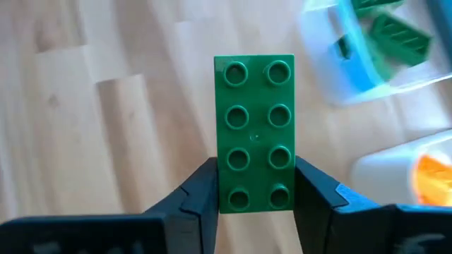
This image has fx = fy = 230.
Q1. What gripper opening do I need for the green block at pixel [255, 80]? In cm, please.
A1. 3.0 cm, roughly.

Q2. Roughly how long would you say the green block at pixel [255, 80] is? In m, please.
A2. It measures roughly 0.060 m.

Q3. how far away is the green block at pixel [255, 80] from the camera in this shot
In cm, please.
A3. I'd say 8.7 cm.

